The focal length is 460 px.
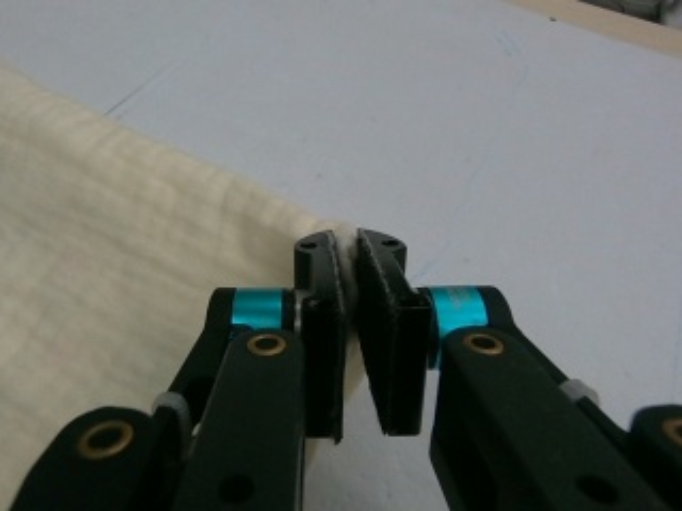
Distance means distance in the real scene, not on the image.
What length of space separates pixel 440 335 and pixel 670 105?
0.20m

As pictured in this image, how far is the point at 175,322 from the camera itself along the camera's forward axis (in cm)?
10.5

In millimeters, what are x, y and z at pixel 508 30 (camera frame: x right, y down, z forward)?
(80, -109, 231)

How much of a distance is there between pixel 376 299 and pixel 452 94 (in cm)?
14.0

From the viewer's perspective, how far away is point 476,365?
0.222 ft

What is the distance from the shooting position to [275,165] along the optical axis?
163 millimetres

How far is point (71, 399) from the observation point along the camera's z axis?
109 millimetres

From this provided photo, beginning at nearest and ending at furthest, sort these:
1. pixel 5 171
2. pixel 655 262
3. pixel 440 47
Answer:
pixel 5 171 → pixel 655 262 → pixel 440 47

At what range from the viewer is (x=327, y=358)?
78 millimetres

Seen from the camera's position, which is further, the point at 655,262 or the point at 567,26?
the point at 567,26

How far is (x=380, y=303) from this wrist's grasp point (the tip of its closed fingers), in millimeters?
30

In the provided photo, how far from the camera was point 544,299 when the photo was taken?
0.476 ft

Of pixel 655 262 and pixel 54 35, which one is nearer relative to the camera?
pixel 655 262

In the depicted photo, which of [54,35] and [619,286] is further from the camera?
[54,35]

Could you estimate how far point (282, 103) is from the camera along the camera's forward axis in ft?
0.60

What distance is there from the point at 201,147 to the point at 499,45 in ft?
0.49

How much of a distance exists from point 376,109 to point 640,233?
10.3cm

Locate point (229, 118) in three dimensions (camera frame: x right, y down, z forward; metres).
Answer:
(-0.043, -0.053, 0.174)

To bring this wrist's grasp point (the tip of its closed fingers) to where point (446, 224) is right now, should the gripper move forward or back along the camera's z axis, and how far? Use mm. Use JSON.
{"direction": "forward", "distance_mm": 44}

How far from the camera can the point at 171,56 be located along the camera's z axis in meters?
0.19

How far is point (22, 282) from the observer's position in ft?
0.36

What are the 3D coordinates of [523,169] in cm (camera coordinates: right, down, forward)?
(6.6, -3.2, 17.6)

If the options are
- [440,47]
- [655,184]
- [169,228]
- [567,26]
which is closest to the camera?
[169,228]

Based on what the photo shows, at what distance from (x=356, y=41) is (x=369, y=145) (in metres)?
0.07

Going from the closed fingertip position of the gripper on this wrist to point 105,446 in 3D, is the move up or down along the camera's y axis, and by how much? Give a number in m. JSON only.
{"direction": "down", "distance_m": 0.016}

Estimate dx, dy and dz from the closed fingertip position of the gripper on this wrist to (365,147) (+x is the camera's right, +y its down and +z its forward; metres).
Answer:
(0.010, -0.046, 0.060)
